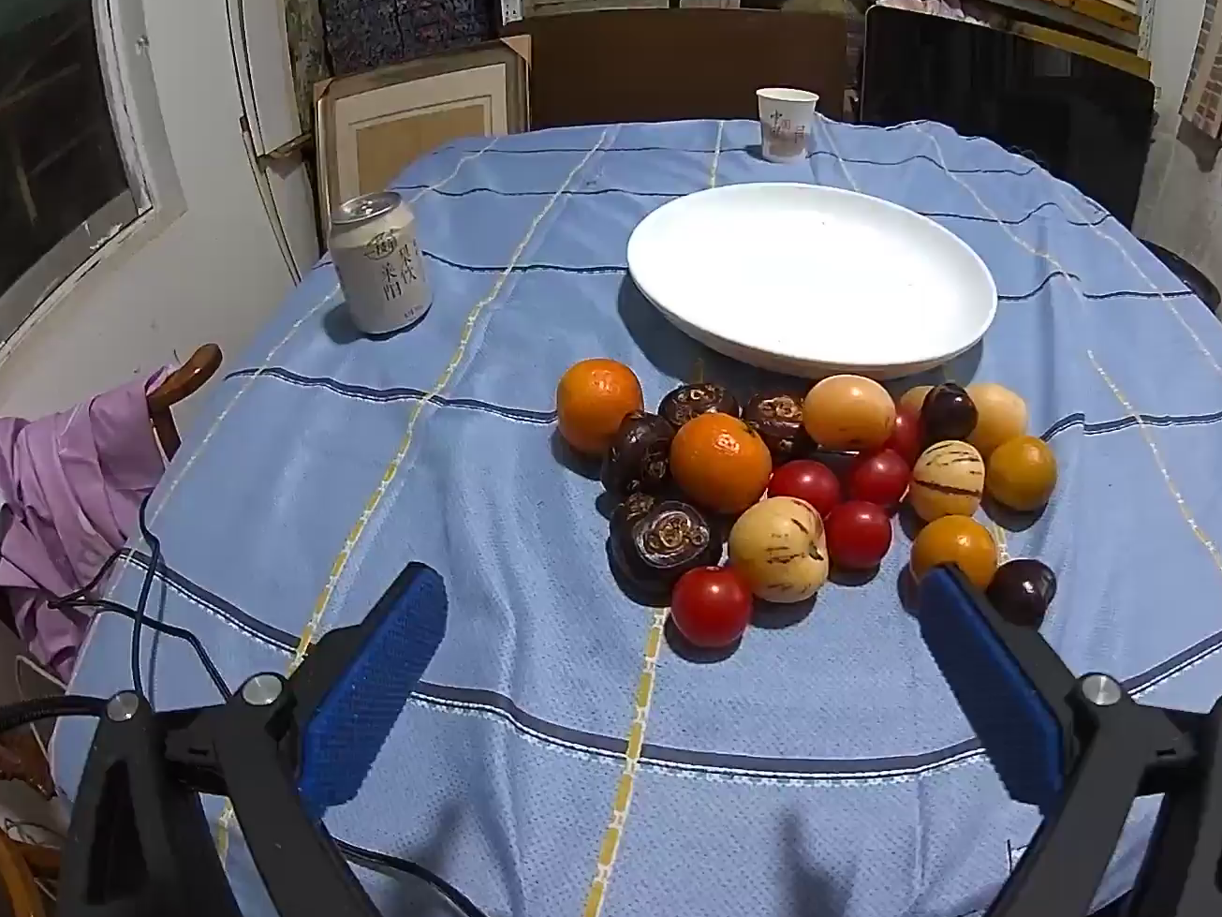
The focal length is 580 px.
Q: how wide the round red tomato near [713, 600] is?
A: Roughly 3.0 cm
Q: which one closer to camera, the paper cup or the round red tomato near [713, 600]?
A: The round red tomato
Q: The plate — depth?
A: Roughly 40.5 cm
